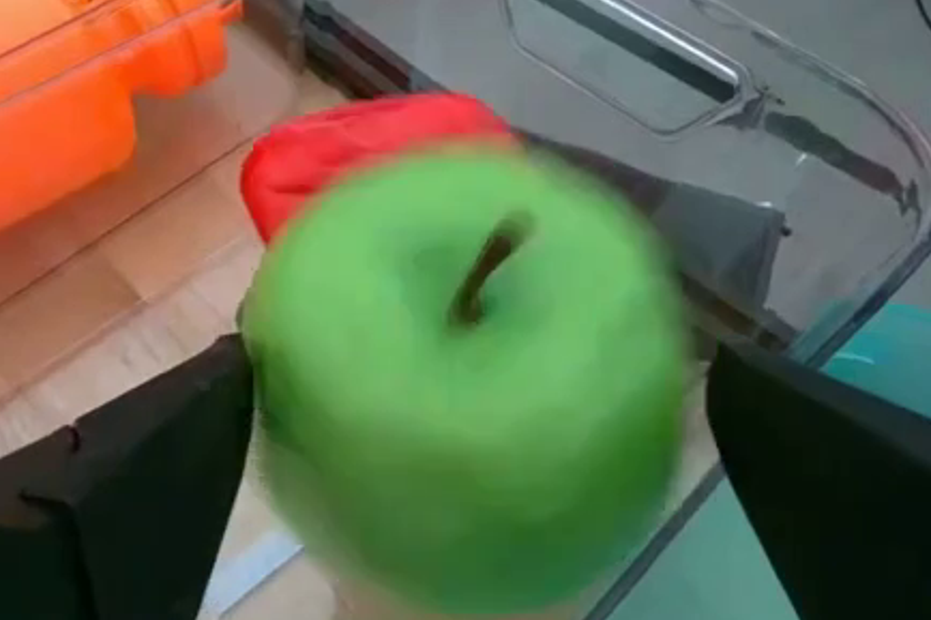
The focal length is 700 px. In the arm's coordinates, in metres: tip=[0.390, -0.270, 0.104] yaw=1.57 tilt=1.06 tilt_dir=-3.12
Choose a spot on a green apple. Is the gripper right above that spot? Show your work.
Green apple: pixel (462, 322)
Where the gripper would land: (478, 369)
Gap right in the picture ≈ -0.003 m
Gap up in the picture ≈ 0.001 m
Picture right, in the arm's axes = (cos(yaw), sin(yaw)) = (cos(1.57), sin(1.57)) = (0.001, 1.000)
Picture up, in the arm's axes = (-sin(yaw), cos(yaw)) = (-1.000, 0.001)
Move = gap right · picture right + gap up · picture up = -0.003 · (0.001, 1.000) + 0.001 · (-1.000, 0.001) = (-0.001, -0.003) m
New position = tip + move = (0.390, -0.270) + (-0.001, -0.003) = (0.389, -0.273) m
Length of the move = √((-0.001)² + (-0.003)²) = 0.003 m
Lined up (within 0.02 m)? 0.003 < 0.02, so yes
